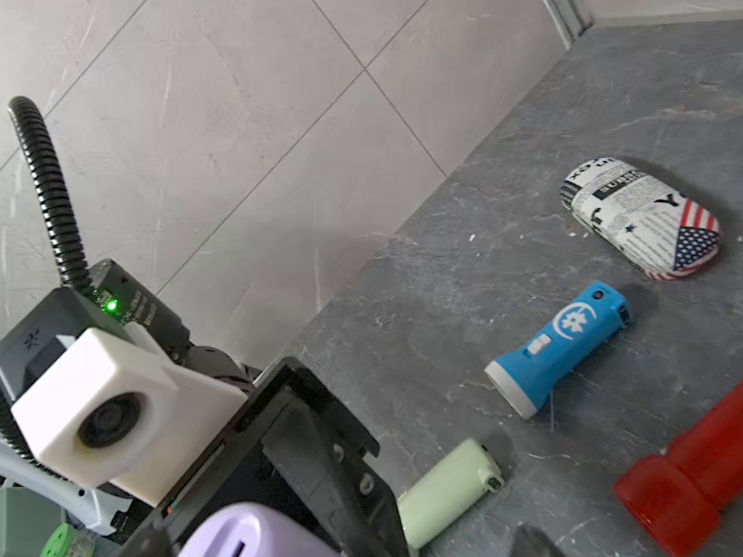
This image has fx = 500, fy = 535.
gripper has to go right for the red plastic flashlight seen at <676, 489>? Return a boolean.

true

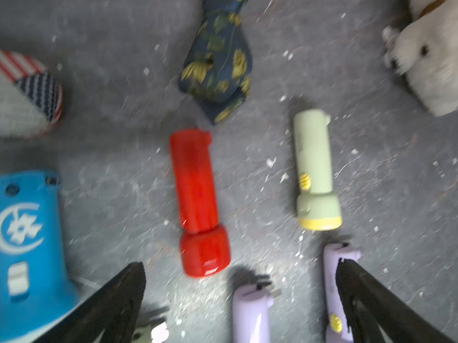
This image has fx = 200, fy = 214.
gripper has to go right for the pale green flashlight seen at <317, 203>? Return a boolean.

true

